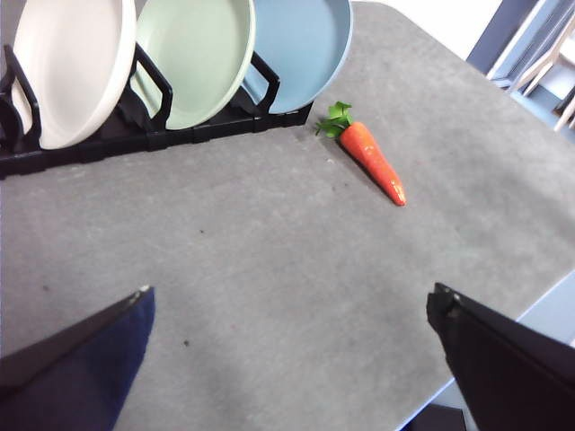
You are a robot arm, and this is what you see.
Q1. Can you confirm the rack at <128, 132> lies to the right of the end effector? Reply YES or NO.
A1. NO.

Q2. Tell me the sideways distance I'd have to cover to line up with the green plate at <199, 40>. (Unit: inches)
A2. Left by 4.5 in.

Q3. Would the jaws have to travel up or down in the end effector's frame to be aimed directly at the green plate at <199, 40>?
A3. Up.

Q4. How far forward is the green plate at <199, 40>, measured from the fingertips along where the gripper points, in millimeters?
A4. 421 mm.

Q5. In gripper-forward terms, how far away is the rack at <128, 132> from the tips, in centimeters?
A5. 36.8 cm.

